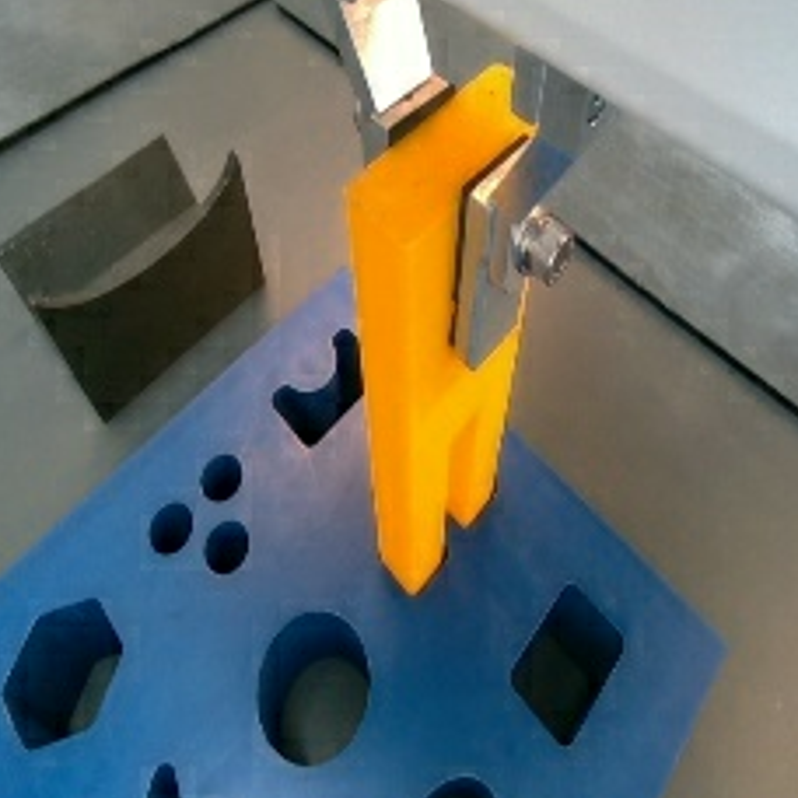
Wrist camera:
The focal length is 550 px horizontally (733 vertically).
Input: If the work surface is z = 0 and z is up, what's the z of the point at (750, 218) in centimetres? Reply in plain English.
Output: Its height is 4.5cm.
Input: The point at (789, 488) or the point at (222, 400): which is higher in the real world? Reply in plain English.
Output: It's the point at (222, 400).
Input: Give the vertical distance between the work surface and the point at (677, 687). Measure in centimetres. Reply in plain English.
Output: Its height is 4.9cm.
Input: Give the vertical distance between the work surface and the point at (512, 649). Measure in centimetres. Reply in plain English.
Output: Its height is 4.9cm.
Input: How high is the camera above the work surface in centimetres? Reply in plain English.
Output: It's 26.5cm up.
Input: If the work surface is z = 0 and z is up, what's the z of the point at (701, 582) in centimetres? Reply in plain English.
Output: Its height is 0.0cm.
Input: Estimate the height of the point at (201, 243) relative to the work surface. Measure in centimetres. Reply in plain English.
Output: It's 4.7cm up.
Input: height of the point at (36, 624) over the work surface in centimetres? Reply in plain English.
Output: It's 4.9cm up.
